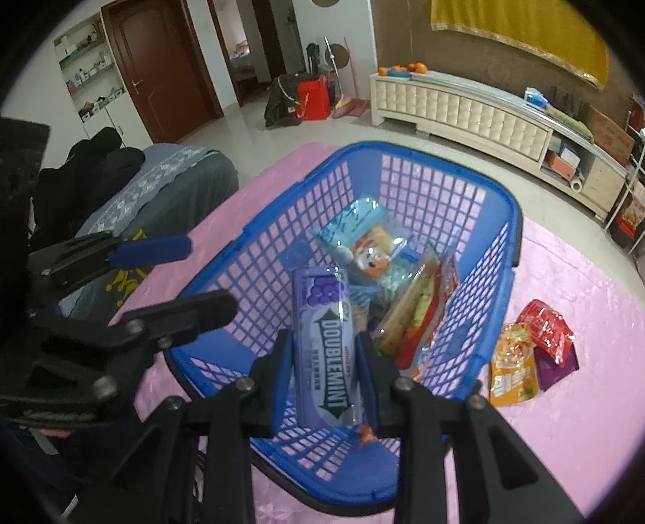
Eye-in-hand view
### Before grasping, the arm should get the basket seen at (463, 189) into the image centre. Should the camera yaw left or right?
Right.

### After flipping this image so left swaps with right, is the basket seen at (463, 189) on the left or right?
Left.

